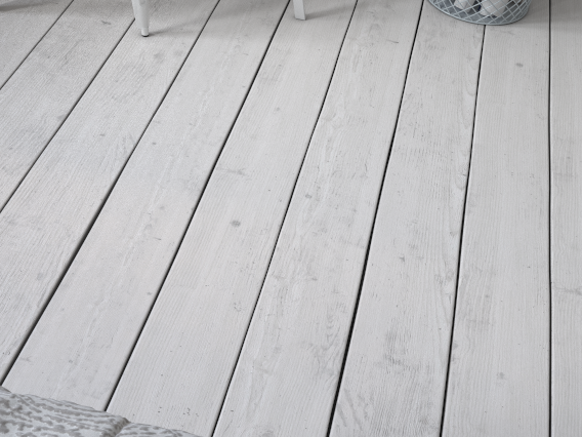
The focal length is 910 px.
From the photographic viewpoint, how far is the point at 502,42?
7.74 feet

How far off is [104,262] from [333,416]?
507 mm

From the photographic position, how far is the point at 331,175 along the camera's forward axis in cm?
190

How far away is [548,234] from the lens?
184cm

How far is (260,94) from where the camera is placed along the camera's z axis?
208cm

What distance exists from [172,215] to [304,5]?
884 mm

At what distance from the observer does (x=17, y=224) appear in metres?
1.70

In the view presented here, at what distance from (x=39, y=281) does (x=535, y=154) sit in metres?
1.11

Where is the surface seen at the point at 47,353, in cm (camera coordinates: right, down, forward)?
(-40, 22, 150)

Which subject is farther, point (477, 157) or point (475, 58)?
point (475, 58)

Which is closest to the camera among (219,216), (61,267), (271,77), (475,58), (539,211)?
(61,267)

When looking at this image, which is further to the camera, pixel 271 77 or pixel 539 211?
pixel 271 77

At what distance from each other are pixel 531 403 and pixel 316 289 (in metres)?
0.41

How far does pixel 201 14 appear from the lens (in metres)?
2.31

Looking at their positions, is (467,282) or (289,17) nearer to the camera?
(467,282)

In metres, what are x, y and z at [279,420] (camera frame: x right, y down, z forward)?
(-0.02, 0.32, 1.45)

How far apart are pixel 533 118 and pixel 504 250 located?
0.47m

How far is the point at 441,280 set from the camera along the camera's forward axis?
171cm

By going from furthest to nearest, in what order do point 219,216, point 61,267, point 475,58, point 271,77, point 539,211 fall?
1. point 475,58
2. point 271,77
3. point 539,211
4. point 219,216
5. point 61,267

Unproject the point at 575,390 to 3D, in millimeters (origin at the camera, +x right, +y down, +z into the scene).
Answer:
(481, 289, 1565)

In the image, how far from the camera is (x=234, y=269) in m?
1.68

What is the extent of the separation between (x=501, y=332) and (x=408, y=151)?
1.66 feet

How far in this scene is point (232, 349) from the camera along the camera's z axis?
1544mm
